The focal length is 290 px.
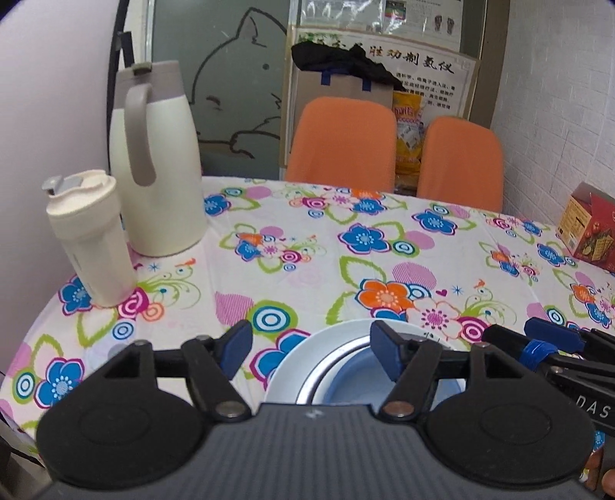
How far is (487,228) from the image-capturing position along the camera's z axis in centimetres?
50.8

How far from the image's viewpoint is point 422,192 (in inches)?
37.65

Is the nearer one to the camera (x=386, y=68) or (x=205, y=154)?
(x=386, y=68)

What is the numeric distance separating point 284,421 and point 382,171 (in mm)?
945

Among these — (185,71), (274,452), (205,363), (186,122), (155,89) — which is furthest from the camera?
(185,71)

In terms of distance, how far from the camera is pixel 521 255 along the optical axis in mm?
443

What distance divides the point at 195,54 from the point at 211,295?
1.509m

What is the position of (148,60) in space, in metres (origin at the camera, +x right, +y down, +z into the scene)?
(-0.980, -1.126, 1.143)

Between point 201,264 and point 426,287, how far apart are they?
11.64 inches

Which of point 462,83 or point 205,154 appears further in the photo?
point 205,154

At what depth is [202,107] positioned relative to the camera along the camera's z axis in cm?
134.3

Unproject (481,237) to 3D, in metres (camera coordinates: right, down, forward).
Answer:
(0.307, -0.034, 0.475)

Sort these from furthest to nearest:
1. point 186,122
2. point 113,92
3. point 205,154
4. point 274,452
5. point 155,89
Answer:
point 205,154 > point 113,92 > point 186,122 > point 155,89 > point 274,452

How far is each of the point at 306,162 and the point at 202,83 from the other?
90.8 cm

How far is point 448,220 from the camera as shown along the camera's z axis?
0.515 metres

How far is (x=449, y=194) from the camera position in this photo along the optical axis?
96.3cm

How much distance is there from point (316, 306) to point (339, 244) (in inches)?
5.05

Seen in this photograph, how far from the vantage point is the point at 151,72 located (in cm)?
23.1

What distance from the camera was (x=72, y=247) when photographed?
0.685 ft

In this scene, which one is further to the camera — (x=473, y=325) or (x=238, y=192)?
(x=238, y=192)

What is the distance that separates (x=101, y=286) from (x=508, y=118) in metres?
1.552

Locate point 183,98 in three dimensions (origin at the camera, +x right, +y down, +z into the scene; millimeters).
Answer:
(-167, -197, 289)

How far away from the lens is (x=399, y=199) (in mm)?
564
